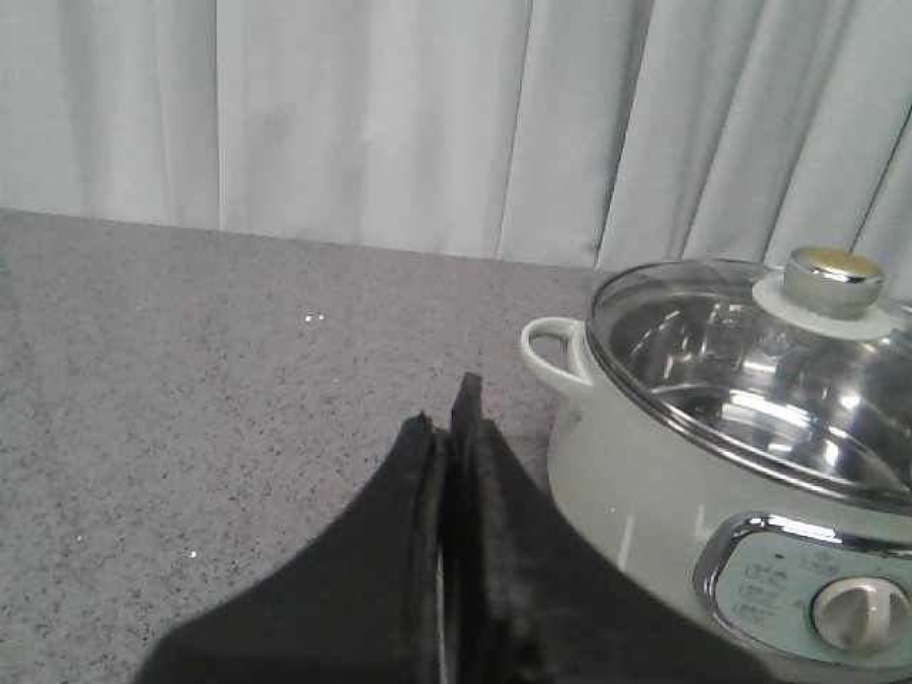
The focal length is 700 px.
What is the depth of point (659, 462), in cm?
33.4
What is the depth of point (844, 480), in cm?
29.3
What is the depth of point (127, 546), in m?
0.40
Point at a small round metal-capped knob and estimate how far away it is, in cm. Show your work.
Position in the image: (834, 280)
Edges: (821, 313), (842, 251)
Size in the image = √((842 - 821)² + (313 - 251)²) = 65 px
True size ≈ 3.6 cm
Distance = focal length · true size / size in the image = 700 · 3.6 / 65 = 38.8 cm
